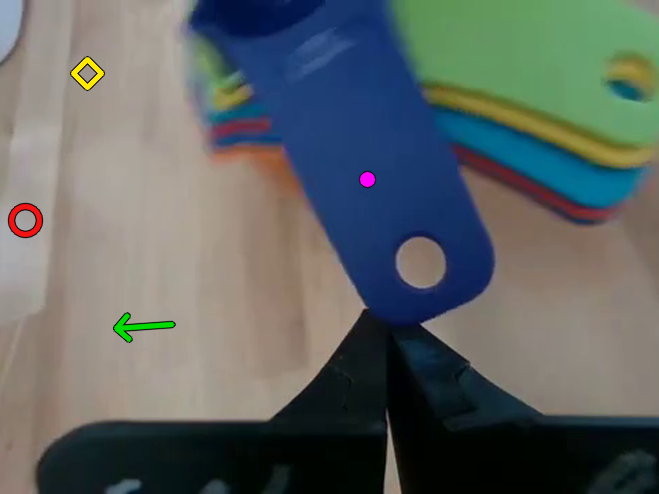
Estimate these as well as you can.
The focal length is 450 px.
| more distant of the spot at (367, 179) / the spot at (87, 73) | the spot at (87, 73) |
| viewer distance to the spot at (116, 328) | 20.2 centimeters |
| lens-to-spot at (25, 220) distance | 25.6 centimeters |
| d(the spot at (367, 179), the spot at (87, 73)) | 26.6 centimeters |
